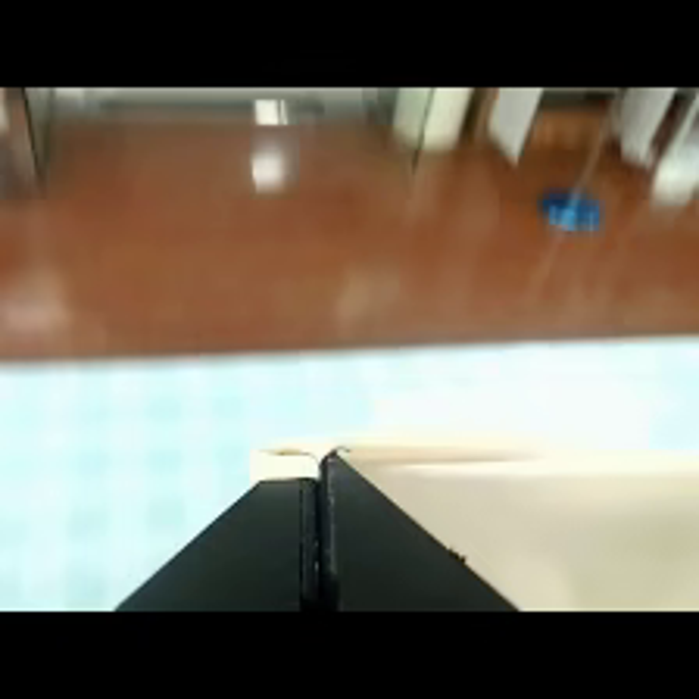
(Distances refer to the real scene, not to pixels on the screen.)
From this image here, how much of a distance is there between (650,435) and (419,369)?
0.976ft

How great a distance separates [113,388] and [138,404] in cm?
4.0

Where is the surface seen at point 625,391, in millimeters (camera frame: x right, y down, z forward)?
(394, 40, 986)

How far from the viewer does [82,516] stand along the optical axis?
768 mm

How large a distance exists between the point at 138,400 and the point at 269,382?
0.158m

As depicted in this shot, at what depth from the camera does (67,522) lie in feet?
2.497

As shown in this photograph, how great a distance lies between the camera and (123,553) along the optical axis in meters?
0.745

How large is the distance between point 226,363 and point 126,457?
0.183 metres

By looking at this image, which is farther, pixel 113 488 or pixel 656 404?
pixel 656 404

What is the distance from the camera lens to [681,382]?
1.011 meters

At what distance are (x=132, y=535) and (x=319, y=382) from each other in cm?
29.8

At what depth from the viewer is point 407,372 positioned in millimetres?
962

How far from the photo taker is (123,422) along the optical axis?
0.851 meters

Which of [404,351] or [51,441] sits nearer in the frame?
[51,441]

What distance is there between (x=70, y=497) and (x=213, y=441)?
0.163 m

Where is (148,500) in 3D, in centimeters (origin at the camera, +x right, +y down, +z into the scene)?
(-18.5, 14.5, 78.0)

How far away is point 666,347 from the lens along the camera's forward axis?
3.474 ft

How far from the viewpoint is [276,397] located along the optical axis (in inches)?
35.60

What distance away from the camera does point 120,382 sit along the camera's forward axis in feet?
2.938

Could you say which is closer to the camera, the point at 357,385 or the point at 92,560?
the point at 92,560

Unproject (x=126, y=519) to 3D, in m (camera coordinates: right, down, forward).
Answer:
(-0.203, 0.162, 0.765)
